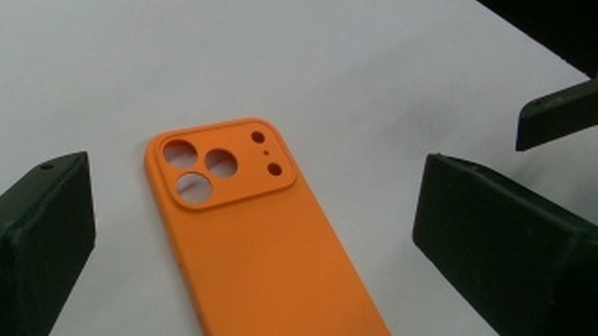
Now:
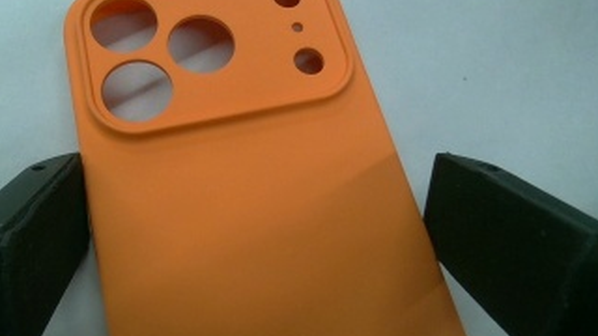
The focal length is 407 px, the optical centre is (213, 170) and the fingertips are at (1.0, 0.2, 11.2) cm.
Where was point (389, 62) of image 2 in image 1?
[310, 168]
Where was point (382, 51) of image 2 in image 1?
[305, 163]
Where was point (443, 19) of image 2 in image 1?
[333, 146]
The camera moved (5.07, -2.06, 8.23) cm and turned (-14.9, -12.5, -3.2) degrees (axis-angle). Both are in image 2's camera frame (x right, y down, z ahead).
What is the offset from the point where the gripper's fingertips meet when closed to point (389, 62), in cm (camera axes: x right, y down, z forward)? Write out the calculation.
Match in image 1: (310, 168)
Lens distortion: small
With the camera's turn undone = (310, 168) rotated by (14.9, 12.5, 3.2) degrees = (420, 63)
Shift in x = 420 - 389 = 31 px
Pixels from centre = 420 - 213 = 207 px
Depth = (focal length * move right - pixels from centre * move ahead) / shift = (407 * 5.07 - 207 * 8.23) / 31 = (2063.49 - 1703.61) / 31 = 359.88 / 31 = 11.6 cm
Right of the camera = (x - centre x) * depth / focal length = (389 - 213) * 11.6 / 407 = 5.0 cm
Down from the camera = (y - centre y) * depth / focal length = (62 - 170) * 11.6 / 407 = -3.1 cm
From the fingertips = (right, down, depth) - fingertips = (5.0, -3.1, 11.6) - (1.0, 0.2, 11.2) = (4.0, -3.3, 0.4) cm
Between the fingers? no
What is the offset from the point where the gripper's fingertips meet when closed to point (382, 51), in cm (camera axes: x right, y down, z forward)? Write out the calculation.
Match in image 1: (305, 163)
Lens distortion: small
With the camera's turn undone = (305, 163) rotated by (14.9, 12.5, 3.2) degrees = (415, 57)
Shift in x = 415 - 382 = 33 px
Pixels from centre = 415 - 213 = 202 px
Depth = (focal length * move right - pixels from centre * move ahead) / shift = (407 * 5.07 - 202 * 8.23) / 33 = (2063.49 - 1662.46) / 33 = 401.03 / 33 = 12.2 cm
Right of the camera = (x - centre x) * depth / focal length = (382 - 213) * 12.2 / 407 = 5.1 cm
Down from the camera = (y - centre y) * depth / focal length = (51 - 170) * 12.2 / 407 = -3.6 cm
From the fingertips = (right, down, depth) - fingertips = (5.1, -3.6, 12.2) - (1.0, 0.2, 11.2) = (4.1, -3.8, 1.0) cm
Between the fingers? no
